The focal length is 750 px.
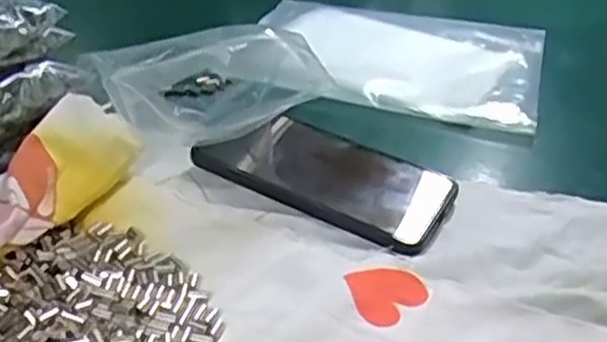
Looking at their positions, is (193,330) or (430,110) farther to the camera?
(430,110)

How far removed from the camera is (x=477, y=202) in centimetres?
48.1

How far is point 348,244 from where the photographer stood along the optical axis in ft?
1.44

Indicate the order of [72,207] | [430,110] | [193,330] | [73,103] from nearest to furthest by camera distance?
[193,330]
[72,207]
[73,103]
[430,110]

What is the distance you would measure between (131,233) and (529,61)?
1.326 feet

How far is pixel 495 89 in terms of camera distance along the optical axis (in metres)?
0.60

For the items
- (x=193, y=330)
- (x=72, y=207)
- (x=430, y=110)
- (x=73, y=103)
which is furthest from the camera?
(x=430, y=110)

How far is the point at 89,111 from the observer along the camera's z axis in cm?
48.1

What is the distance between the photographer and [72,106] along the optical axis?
478 mm

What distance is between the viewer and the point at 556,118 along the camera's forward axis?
58.6cm

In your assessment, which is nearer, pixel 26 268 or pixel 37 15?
pixel 26 268

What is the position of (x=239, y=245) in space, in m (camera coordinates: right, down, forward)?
(-0.036, 0.042, 0.424)

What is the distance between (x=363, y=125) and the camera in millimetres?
571

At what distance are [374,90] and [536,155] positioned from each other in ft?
0.44

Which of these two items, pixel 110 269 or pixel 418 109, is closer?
pixel 110 269

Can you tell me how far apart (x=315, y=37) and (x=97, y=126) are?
0.991 ft

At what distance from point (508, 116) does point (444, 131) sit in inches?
2.05

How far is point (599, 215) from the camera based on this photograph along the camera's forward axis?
481 millimetres

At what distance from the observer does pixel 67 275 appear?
0.39 m

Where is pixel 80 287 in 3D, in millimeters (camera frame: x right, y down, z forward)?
(-113, 59, 384)

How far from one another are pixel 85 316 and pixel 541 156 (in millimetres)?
338

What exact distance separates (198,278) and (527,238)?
0.20 m

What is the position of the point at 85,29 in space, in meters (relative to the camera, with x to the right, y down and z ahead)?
(-0.308, -0.199, 1.069)
